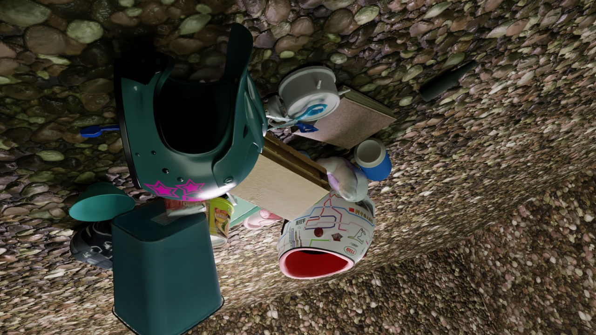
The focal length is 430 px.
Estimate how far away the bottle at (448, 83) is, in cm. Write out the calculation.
Opposite edges: (421, 96), (476, 60)
Physical span ≈ 13.7 cm
Span in the image = √((476 - 421)² + (96 - 60)²) = 66 px
Depth = focal length × physical span / span in the image = 430 × 13.7 / 66 = 89.3 cm
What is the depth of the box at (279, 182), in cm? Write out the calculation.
Opposite edges: (258, 156), (323, 196)
Physical span ≈ 15.3 cm
Span in the image = √((323 - 258)² + (196 - 156)²) = 76 px
Depth = focal length × physical span / span in the image = 430 × 15.3 / 76 = 86.6 cm
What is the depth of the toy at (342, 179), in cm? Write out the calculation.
Opposite edges: (317, 160), (366, 196)
Physical span ≈ 15.2 cm
Span in the image = √((366 - 317)² + (196 - 160)²) = 61 px
Depth = focal length × physical span / span in the image = 430 × 15.2 / 61 = 107.1 cm
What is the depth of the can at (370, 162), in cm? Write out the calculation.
Opposite edges: (364, 141), (382, 180)
Physical span ≈ 11.3 cm
Span in the image = √((382 - 364)² + (180 - 141)²) = 43 px
Depth = focal length × physical span / span in the image = 430 × 11.3 / 43 = 113.0 cm
